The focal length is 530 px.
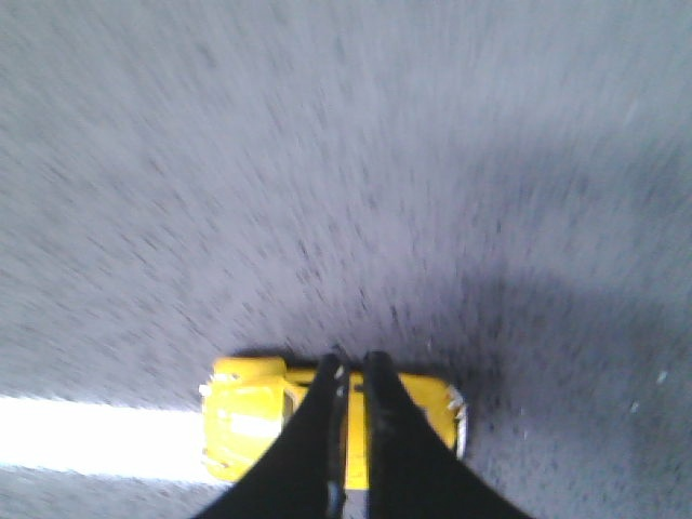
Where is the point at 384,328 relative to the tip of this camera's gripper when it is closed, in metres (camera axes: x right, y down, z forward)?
(0.016, 0.006, 0.132)

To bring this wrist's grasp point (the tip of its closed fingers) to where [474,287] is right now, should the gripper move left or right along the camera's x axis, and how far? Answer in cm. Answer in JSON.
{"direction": "right", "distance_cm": 5.9}

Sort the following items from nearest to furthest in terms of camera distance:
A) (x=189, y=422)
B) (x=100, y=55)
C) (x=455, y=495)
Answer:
(x=455, y=495) → (x=189, y=422) → (x=100, y=55)

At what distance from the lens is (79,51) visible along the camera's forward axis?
263mm

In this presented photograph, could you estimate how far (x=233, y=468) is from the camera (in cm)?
20.4

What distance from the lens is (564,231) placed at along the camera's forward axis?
26.0cm

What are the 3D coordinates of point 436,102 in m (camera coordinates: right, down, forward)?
(0.043, -0.074, 0.267)

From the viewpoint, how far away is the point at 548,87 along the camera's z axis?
0.270 metres

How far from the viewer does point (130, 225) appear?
25.2 cm

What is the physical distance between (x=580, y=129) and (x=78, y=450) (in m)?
0.279

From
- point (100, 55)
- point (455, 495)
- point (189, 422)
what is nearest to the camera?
point (455, 495)

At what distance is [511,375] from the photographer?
0.810 ft

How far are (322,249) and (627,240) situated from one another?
0.148 meters

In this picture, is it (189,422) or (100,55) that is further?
(100,55)

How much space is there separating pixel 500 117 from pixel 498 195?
0.040 m

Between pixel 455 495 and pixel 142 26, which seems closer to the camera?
pixel 455 495

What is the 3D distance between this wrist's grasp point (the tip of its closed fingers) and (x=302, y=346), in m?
0.132

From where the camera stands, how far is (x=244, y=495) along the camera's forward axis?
66 millimetres

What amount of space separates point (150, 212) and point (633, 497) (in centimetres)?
25.8

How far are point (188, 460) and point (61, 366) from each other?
71 millimetres

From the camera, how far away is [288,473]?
0.072m

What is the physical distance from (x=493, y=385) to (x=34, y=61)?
27.1 cm

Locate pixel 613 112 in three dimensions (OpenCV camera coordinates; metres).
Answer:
(0.133, -0.068, 0.269)

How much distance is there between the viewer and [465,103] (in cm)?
26.8

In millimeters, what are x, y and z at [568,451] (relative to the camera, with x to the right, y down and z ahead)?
(99, 92, 242)

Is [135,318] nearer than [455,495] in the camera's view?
No

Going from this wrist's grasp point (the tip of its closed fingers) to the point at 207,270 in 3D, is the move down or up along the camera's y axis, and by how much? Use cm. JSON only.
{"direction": "up", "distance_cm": 2.1}
